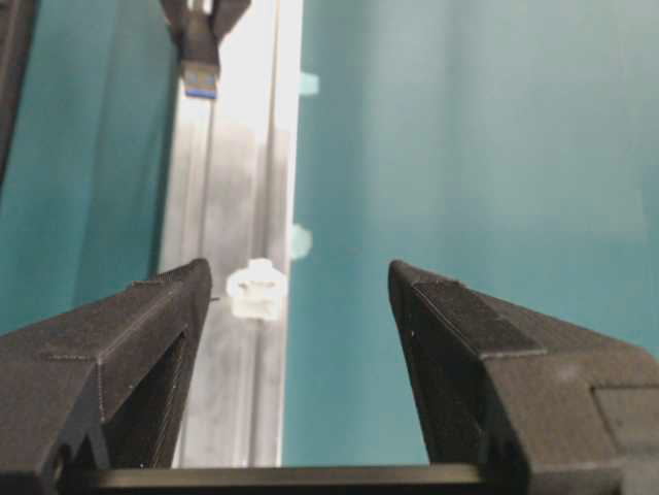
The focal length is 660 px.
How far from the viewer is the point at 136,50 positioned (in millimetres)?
359

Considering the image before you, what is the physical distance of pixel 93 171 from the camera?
1.094 ft

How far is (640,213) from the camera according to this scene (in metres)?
0.353

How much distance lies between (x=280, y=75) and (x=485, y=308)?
0.859 ft

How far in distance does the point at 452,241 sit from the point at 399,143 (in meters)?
0.061

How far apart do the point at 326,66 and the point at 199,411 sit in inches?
7.86

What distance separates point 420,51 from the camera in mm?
376

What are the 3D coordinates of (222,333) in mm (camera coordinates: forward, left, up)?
(293, 42, -40)

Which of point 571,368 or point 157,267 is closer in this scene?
point 571,368

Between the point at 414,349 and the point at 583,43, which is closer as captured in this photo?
the point at 414,349

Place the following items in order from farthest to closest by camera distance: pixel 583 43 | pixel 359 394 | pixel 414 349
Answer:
pixel 583 43
pixel 359 394
pixel 414 349

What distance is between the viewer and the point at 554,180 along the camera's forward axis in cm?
35.4

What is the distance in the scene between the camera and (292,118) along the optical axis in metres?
0.339

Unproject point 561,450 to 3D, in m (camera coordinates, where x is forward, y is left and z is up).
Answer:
(0.069, -0.026, -0.022)

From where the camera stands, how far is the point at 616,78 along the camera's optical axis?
380mm

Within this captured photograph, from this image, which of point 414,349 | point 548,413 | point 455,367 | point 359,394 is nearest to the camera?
point 548,413

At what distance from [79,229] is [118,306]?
23.2cm

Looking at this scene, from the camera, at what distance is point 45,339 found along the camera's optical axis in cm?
9.1

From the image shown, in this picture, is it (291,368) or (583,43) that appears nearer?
(291,368)

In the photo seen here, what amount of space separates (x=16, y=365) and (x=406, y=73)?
1.051 ft

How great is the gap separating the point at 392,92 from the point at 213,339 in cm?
17.1

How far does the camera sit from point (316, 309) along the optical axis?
320 millimetres

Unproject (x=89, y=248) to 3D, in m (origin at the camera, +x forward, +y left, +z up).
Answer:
(0.321, 0.112, -0.002)
